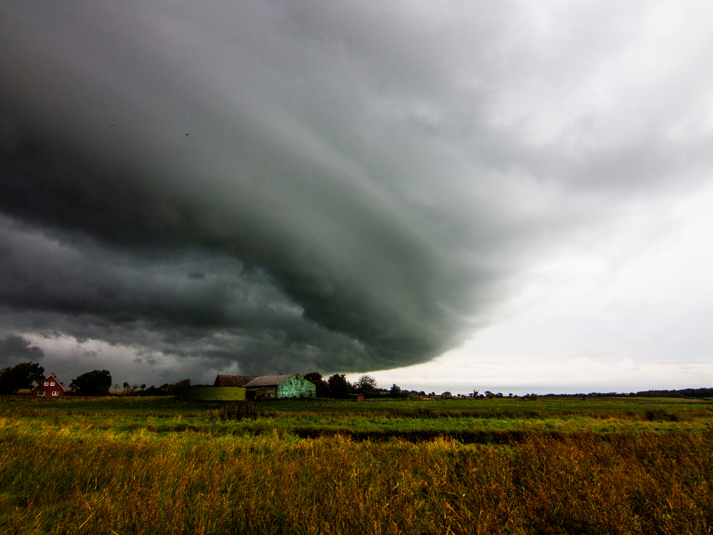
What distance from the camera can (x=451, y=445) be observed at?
1680cm

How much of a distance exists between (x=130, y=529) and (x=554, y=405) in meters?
91.0

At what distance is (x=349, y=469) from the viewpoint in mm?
9958

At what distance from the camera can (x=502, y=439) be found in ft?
88.3

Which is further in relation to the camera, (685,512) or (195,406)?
(195,406)

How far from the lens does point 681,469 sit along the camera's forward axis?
39.3 ft

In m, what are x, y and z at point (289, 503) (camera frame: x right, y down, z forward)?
(-1.29, 4.43, 6.75)

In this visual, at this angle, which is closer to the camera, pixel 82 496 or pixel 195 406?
pixel 82 496

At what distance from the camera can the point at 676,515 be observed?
6.20m

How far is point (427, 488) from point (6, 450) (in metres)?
13.0

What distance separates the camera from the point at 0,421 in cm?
2479

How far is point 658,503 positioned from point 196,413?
46.9 meters

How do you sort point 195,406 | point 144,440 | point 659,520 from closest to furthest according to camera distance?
1. point 659,520
2. point 144,440
3. point 195,406

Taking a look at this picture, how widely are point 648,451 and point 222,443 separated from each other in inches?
707

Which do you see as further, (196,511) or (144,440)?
(144,440)

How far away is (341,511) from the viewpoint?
19.8 feet

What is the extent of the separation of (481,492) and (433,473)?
193cm

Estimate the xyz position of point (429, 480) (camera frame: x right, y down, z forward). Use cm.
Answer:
(177, 541, 932)

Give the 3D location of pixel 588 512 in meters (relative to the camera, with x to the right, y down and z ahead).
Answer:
(3.87, 4.17, 6.46)

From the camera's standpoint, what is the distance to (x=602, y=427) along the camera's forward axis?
119 feet

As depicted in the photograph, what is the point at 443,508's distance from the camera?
698 centimetres

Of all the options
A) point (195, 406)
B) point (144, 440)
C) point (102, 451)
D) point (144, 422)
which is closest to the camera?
point (102, 451)

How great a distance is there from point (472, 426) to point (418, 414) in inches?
564
